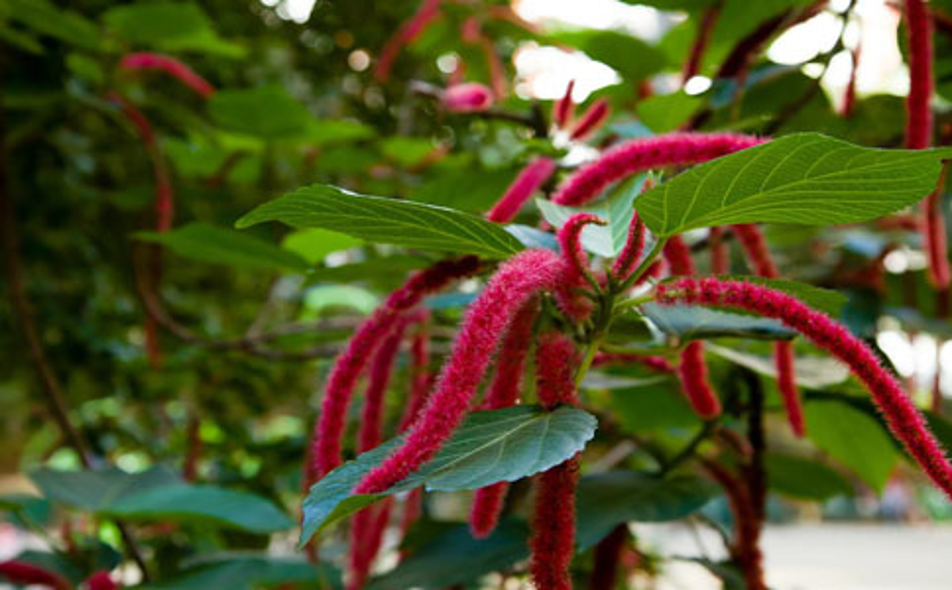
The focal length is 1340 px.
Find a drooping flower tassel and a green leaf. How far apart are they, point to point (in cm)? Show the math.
Drooping flower tassel: at (467, 362), depth ≈ 56.0 cm
Green leaf: at (461, 461), depth ≈ 59.2 cm
Offset across the image ≈ 4.5 cm
Depth offset = 59.2 - 56.0 = 3.2 cm
Straight-line distance = sqrt(offset across the image^2 + depth offset^2) = sqrt(4.5^2 + 3.2^2) = 5.5 cm
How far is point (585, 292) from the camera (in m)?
0.662
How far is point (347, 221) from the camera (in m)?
0.633
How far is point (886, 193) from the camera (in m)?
0.609
